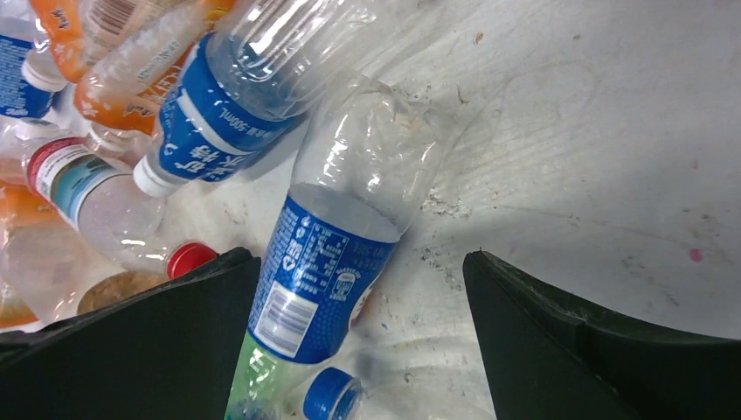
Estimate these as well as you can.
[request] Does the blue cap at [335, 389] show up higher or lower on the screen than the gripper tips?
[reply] Lower
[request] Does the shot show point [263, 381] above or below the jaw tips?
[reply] Below
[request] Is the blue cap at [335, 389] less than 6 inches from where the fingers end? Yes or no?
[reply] Yes
